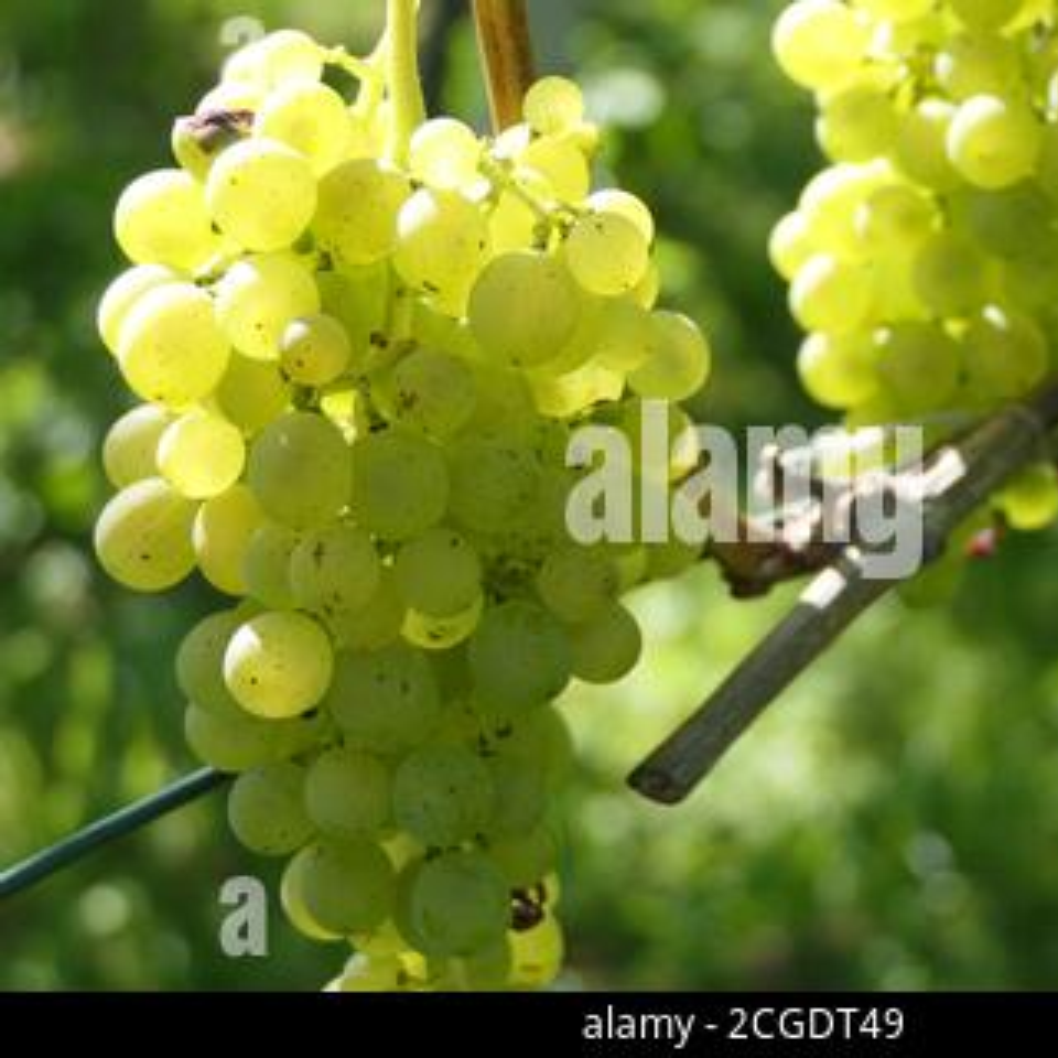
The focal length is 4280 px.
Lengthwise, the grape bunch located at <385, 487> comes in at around 13.6cm.
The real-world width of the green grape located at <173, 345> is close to 1.6cm.
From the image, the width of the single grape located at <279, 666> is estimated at 1.5cm.
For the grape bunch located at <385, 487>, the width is 8.0cm.
